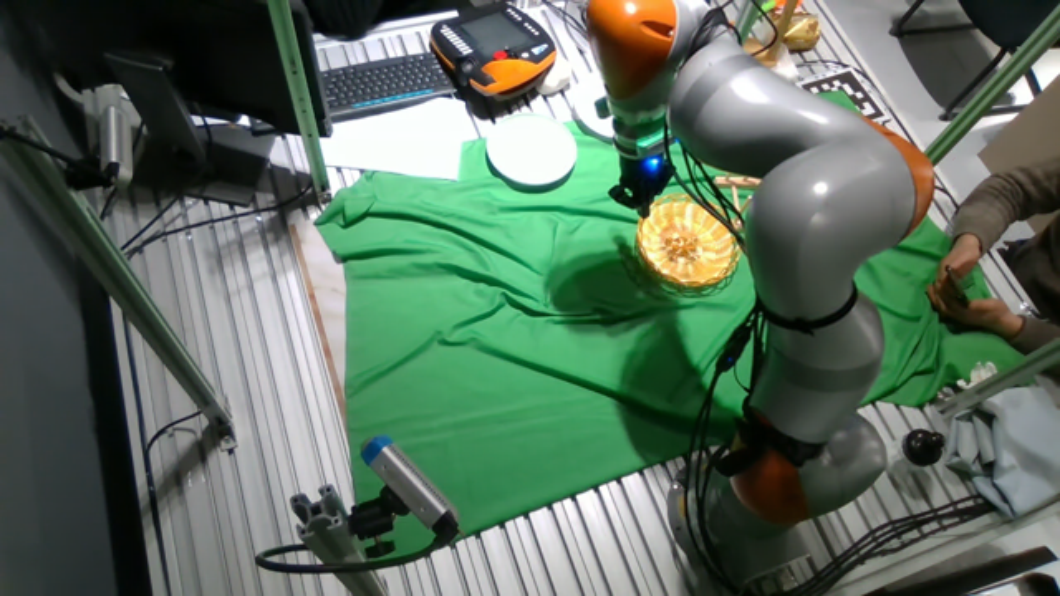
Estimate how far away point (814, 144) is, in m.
0.853
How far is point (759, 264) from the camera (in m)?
0.820
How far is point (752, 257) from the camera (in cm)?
83.0
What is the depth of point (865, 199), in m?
0.761
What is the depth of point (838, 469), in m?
0.957
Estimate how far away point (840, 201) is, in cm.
75.7
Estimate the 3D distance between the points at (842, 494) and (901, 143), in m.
0.441
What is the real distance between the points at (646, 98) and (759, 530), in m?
0.614
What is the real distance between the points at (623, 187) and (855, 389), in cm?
52.7
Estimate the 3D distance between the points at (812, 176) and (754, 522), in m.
0.467
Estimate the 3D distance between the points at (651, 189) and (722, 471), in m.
0.507
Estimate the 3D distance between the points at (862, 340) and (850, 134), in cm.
23.0
